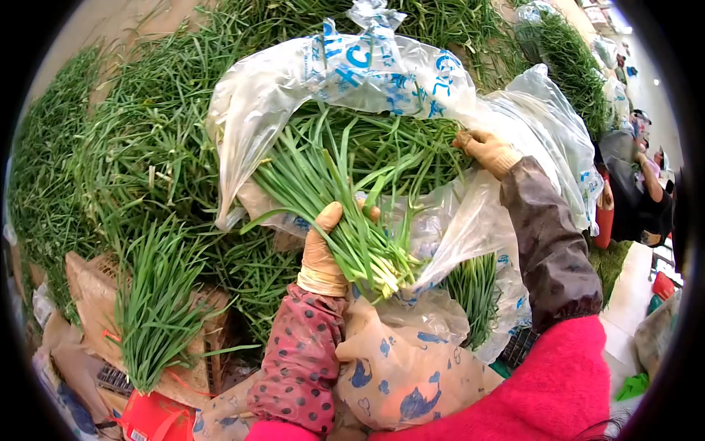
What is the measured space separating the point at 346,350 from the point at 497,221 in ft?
1.076

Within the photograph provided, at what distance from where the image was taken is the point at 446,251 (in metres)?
0.289

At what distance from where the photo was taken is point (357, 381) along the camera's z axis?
0.225 meters

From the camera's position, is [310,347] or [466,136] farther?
[466,136]

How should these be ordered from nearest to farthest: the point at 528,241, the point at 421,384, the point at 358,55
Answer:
1. the point at 421,384
2. the point at 528,241
3. the point at 358,55

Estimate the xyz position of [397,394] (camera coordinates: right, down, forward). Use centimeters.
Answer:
(5.1, 17.3, 17.5)

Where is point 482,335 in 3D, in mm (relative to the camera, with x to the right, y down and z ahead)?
(395, 327, 507)

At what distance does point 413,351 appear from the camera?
20.0cm

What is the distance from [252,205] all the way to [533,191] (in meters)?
0.405

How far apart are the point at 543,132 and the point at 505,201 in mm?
306

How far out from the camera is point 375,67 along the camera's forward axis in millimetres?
323

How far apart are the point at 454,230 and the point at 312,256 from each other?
0.212m

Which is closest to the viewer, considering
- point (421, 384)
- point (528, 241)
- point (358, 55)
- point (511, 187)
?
point (421, 384)

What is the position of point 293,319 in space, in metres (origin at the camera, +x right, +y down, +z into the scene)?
(-0.069, 0.125, 0.267)

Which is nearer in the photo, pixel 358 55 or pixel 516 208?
pixel 516 208

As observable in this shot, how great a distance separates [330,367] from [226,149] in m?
0.328

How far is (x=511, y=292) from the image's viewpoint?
53.2 cm

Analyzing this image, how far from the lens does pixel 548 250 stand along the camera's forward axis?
20.5 centimetres

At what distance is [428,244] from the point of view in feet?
1.159

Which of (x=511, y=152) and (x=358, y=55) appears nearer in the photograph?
(x=511, y=152)

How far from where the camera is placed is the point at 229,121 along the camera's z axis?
0.266 meters

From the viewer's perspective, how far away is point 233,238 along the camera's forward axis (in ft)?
1.447

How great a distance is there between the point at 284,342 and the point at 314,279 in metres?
0.095
